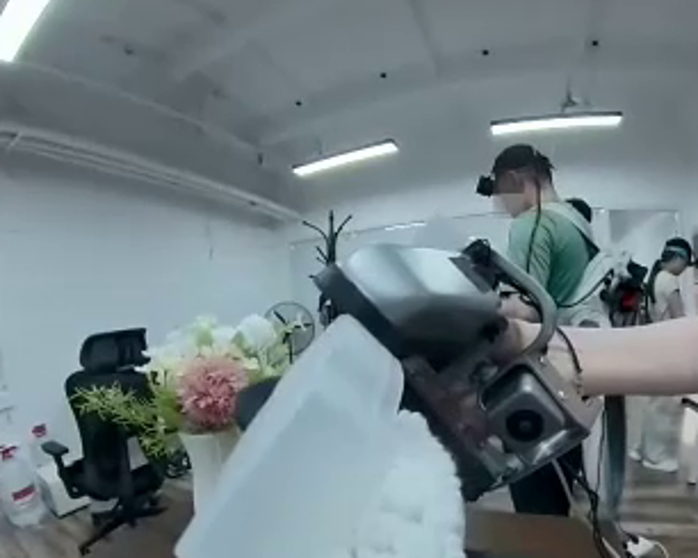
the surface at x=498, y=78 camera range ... 3.43 meters
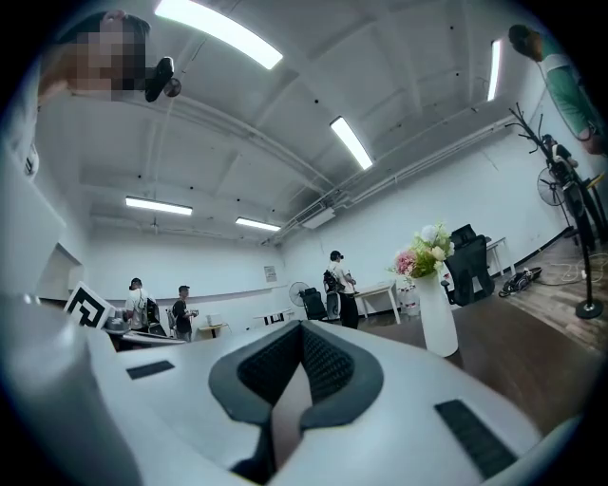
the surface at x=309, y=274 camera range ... 4.36 meters
